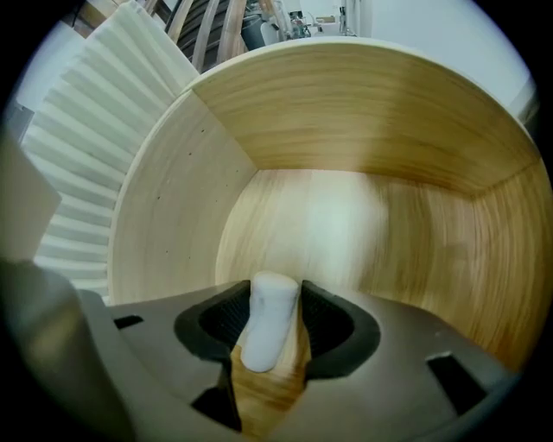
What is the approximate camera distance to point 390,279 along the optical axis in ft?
0.260

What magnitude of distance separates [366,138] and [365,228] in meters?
0.068

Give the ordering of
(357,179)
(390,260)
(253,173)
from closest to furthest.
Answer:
1. (390,260)
2. (357,179)
3. (253,173)

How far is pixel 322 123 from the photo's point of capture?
69 mm

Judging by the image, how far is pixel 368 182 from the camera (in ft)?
0.330

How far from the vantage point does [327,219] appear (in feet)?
0.356

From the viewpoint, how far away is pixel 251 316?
0.101 metres

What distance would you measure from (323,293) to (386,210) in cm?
8.5

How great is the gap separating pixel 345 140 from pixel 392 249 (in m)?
0.092

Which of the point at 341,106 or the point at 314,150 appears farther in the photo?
the point at 314,150

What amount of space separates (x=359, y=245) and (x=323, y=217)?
38mm

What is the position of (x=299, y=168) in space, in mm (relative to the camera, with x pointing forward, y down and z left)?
(127, -51, -23)

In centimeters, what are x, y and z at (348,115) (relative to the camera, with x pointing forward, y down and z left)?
(5.8, -5.9, -4.1)

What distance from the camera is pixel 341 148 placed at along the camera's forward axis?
8.6 centimetres

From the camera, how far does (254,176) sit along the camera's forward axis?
149 mm

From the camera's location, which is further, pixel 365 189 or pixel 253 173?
pixel 253 173

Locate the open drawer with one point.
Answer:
(363, 104)

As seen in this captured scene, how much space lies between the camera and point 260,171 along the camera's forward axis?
147mm
